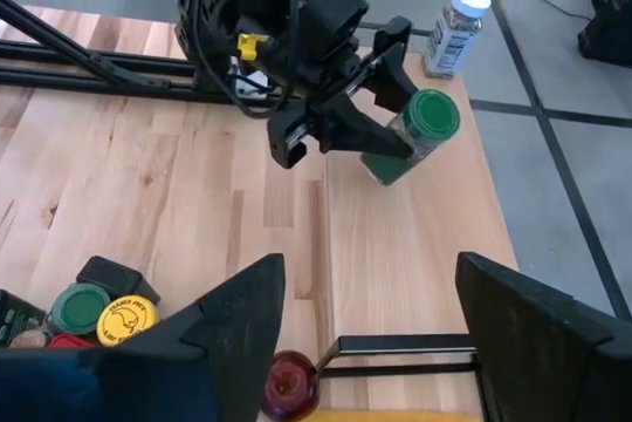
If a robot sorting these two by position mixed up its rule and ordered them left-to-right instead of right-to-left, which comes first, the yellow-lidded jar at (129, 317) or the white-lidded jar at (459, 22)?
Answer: the yellow-lidded jar
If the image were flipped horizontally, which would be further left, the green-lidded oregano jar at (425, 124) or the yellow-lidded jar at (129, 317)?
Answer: the green-lidded oregano jar
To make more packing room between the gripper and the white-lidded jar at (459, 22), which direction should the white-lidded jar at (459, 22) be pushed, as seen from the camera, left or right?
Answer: right
